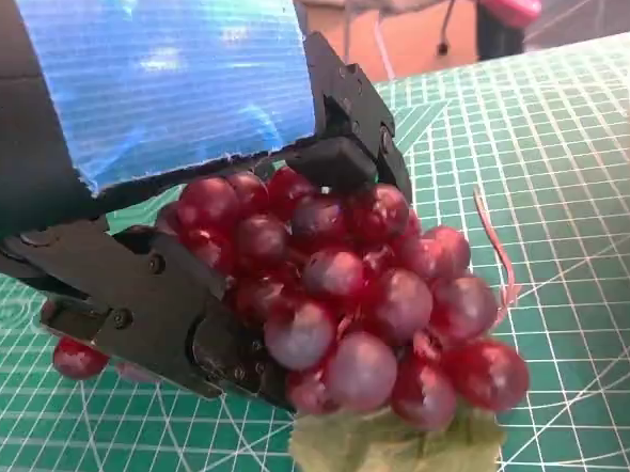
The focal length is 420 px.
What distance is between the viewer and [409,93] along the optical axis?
27.6 cm

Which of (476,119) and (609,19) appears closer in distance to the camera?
(476,119)

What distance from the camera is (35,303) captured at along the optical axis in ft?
0.741

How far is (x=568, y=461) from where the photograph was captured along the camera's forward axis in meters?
0.110

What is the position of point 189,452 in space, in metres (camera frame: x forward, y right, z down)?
(0.142, -0.043, 0.075)

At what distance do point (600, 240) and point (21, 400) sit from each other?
0.248 meters

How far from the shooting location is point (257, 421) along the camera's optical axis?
0.143m

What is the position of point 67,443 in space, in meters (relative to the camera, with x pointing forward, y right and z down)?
(0.157, -0.095, 0.079)

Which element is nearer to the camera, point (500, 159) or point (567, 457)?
point (567, 457)

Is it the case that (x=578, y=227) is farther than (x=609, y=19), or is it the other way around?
(x=609, y=19)

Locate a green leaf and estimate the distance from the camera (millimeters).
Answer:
[389, 457], 120 millimeters

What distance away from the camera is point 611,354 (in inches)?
5.05

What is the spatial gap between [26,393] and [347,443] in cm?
14.7

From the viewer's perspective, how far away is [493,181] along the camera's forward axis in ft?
0.652

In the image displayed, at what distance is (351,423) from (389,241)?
5.9 centimetres

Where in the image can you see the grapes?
[351,297]

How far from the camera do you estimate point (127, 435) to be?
0.153 metres

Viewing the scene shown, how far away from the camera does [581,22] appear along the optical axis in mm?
1650

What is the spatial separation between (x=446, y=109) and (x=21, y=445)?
267 mm
